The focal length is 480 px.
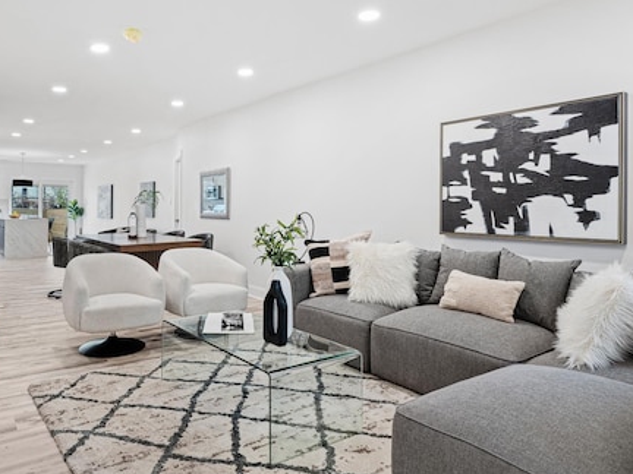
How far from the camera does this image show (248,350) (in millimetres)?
2589

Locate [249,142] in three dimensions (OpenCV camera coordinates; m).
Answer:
(-0.90, -1.26, 6.32)

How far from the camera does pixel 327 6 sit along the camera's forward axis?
11.0 feet

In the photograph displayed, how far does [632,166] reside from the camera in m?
3.12

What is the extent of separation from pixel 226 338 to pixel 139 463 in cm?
82

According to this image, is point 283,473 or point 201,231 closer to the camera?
point 283,473

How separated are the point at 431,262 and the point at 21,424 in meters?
2.81

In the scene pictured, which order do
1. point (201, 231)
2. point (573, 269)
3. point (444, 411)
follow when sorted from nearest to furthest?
point (444, 411)
point (573, 269)
point (201, 231)

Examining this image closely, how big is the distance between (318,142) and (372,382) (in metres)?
2.87

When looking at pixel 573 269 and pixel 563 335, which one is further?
pixel 573 269

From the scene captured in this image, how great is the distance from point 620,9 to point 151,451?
3.69 metres

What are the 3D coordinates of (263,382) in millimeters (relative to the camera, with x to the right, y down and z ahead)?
(-362, 954, 3176)

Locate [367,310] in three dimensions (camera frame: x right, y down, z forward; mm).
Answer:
(335, 509, 3414)

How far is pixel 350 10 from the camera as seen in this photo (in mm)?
3450

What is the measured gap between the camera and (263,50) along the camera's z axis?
423 cm

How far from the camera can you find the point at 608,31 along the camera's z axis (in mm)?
3201

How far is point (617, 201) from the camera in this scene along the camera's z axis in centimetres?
316

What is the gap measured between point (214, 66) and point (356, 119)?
151 cm

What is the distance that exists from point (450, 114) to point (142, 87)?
3502 mm

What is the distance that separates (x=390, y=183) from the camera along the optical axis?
14.7 ft

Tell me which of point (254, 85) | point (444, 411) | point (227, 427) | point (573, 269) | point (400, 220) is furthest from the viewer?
point (254, 85)

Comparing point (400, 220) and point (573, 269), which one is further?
point (400, 220)

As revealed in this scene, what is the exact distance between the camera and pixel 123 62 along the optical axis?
14.7ft
